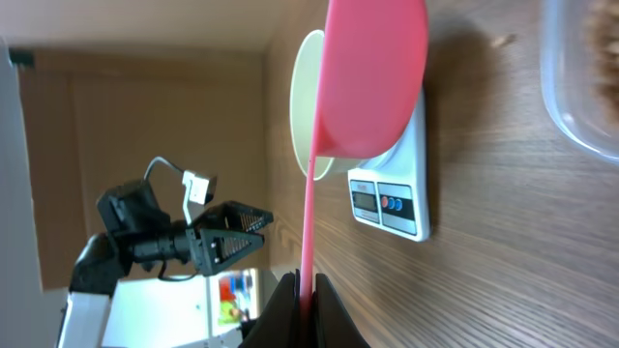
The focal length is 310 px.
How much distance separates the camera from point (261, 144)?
1149 millimetres

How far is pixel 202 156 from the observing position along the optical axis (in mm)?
1098

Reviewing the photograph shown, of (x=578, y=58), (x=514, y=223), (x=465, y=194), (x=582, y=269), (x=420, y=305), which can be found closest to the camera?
(x=578, y=58)

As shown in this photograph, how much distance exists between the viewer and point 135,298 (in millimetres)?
2516

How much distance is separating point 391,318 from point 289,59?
2.117 feet

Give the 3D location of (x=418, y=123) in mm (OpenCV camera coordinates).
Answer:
(113, -51, 316)

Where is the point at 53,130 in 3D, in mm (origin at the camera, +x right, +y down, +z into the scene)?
(-798, -135, 980)

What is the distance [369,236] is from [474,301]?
0.610 ft

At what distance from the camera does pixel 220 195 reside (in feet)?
3.688

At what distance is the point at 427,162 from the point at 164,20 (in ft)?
2.711

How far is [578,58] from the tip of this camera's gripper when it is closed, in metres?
0.155

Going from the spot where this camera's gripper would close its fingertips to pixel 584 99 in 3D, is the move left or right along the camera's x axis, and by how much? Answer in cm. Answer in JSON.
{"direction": "right", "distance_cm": 12.3}

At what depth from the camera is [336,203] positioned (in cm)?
56.3

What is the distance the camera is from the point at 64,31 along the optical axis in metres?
0.869

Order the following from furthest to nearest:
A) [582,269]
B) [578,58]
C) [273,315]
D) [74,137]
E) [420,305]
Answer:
[74,137]
[420,305]
[582,269]
[578,58]
[273,315]

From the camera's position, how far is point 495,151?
0.827 feet

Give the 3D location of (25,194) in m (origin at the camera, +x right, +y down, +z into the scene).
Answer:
(-2.022, 0.153, 2.236)

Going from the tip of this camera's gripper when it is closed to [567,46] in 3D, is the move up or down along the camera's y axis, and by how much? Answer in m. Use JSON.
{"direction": "up", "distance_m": 0.092}

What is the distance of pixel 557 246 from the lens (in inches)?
8.28

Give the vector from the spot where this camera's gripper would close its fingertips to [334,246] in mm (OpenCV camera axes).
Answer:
(52, 99, 486)

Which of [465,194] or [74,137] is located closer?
[465,194]

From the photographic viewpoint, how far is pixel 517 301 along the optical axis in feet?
0.784

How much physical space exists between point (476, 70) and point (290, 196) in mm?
629

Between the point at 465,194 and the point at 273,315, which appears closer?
the point at 273,315

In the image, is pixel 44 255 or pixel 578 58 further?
pixel 44 255

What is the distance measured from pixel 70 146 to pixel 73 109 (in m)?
0.118

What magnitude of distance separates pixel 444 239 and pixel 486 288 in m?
0.059
